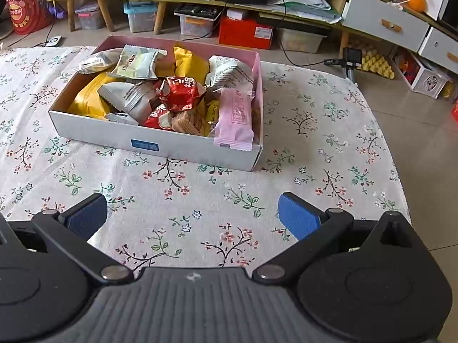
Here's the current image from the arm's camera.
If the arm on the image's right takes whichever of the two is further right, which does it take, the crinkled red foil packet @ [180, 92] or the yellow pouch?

The crinkled red foil packet

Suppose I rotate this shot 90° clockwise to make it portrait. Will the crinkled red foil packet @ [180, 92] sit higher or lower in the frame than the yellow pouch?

Lower

